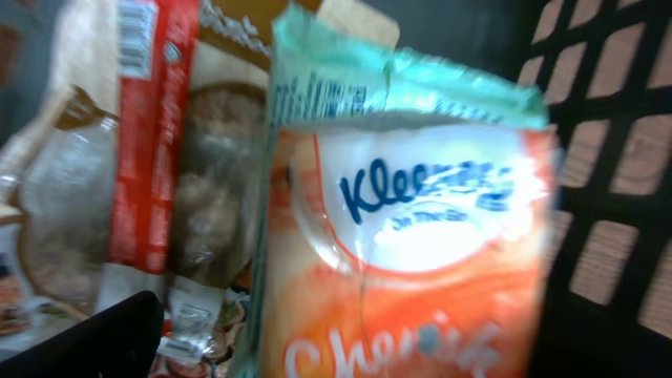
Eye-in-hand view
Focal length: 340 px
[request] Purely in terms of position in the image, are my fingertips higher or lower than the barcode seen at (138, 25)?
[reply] lower
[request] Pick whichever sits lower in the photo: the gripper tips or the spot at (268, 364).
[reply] the spot at (268, 364)
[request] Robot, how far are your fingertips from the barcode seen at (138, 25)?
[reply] 0.144 meters
